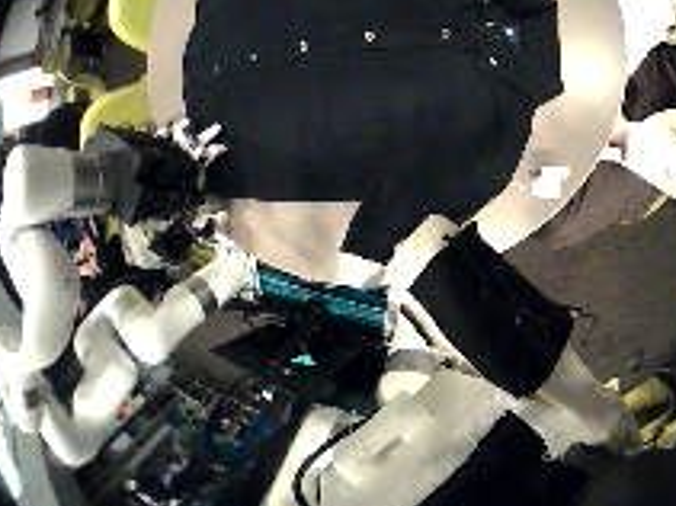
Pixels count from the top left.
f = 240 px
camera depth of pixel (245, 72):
304 millimetres.
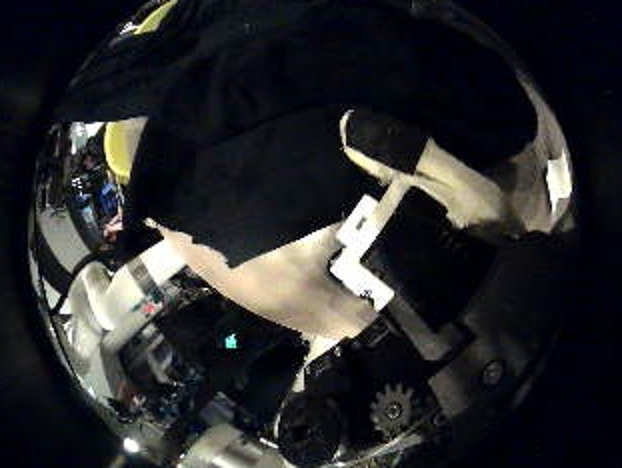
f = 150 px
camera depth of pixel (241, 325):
304 millimetres.
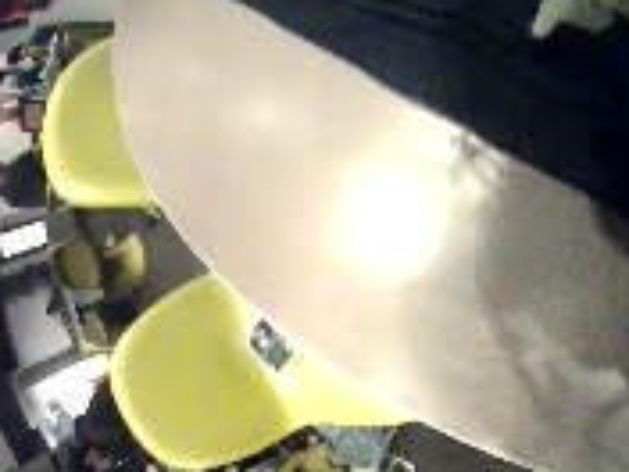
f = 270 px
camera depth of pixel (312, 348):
136 millimetres.
